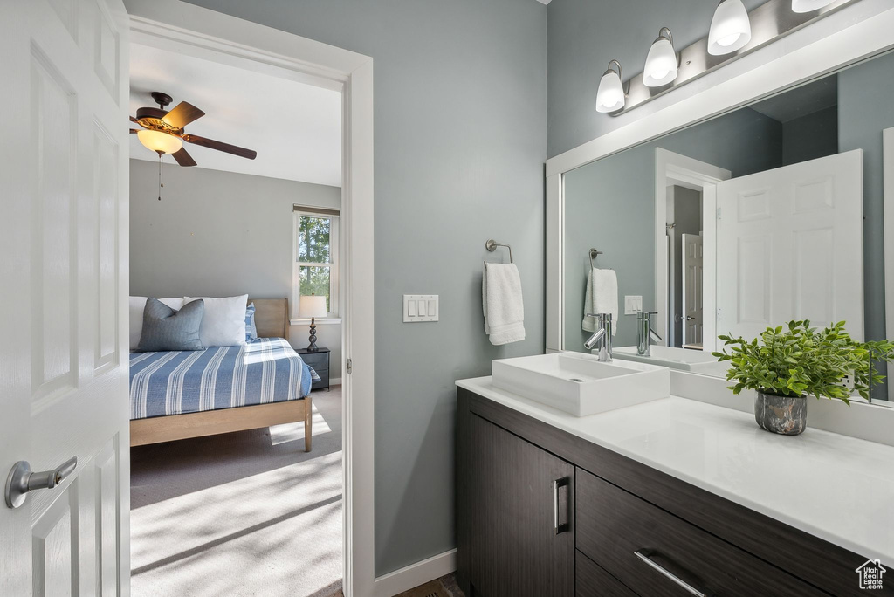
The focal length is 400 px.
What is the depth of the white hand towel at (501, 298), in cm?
170.8
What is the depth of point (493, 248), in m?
1.778
